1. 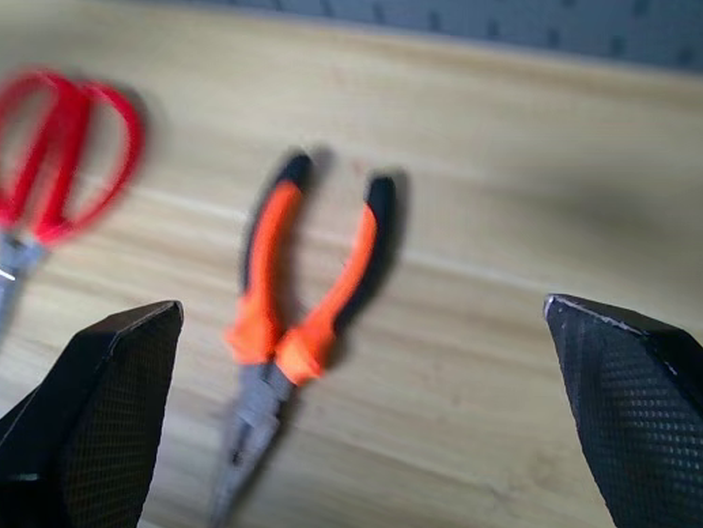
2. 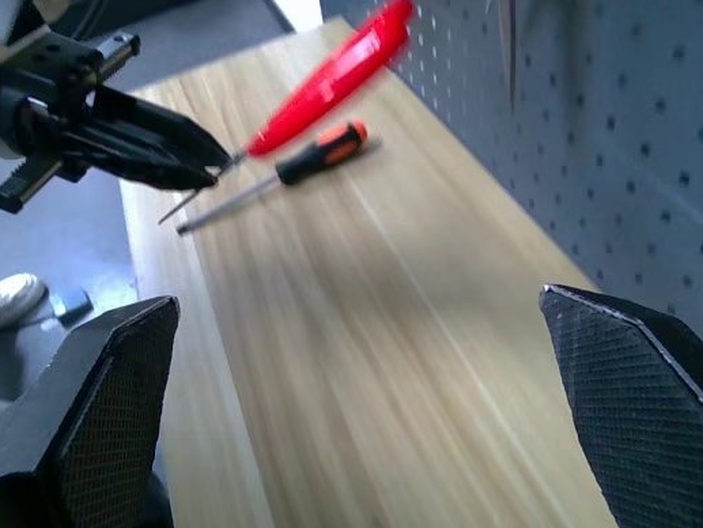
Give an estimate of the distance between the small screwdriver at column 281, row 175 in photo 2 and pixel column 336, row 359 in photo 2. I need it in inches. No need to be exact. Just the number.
7
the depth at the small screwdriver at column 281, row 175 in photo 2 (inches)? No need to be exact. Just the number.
18
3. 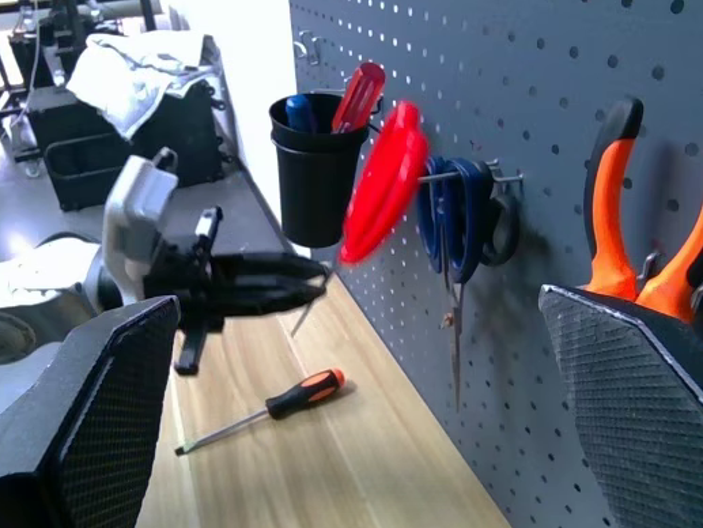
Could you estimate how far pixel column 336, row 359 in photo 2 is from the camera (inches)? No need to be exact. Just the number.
13
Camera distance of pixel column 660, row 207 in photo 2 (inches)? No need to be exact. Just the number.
11
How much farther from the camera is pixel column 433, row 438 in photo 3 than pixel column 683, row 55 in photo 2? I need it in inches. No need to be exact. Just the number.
10
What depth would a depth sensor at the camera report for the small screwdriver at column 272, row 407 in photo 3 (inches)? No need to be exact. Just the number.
21
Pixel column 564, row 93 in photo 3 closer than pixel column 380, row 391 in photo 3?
Yes
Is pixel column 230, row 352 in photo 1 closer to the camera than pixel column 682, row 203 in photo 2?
Yes
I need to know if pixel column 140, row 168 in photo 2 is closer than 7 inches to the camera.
No
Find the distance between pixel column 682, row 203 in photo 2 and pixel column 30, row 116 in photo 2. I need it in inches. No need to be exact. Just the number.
12
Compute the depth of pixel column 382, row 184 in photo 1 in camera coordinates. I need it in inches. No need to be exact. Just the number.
9
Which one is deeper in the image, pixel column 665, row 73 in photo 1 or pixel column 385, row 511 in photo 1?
pixel column 665, row 73 in photo 1
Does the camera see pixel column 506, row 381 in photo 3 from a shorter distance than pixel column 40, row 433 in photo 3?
No
